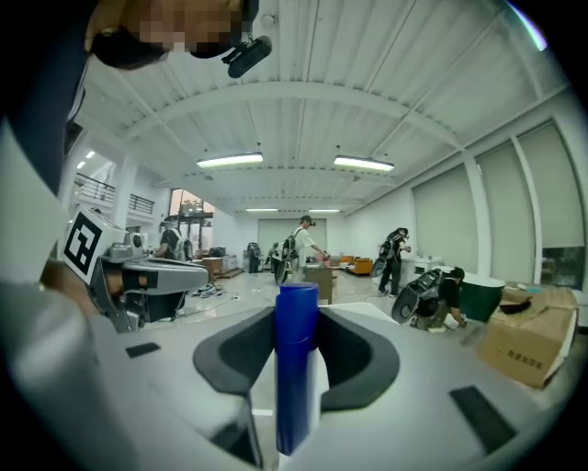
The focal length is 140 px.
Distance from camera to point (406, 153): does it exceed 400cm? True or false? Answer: false
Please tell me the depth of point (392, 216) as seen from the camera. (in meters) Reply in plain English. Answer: In camera coordinates, point (392, 216) has a depth of 3.828m.
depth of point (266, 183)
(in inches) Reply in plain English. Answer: In this image, the depth of point (266, 183) is roughly 152.2in.
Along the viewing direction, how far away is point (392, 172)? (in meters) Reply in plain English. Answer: The z-distance from the camera to point (392, 172) is 3.036m.
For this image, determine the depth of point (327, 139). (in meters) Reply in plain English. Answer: The estimated depth of point (327, 139) from the camera is 2.123m.
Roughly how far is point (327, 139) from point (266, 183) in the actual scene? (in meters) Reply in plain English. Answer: Going straight from point (327, 139) to point (266, 183) covers 2.243m.
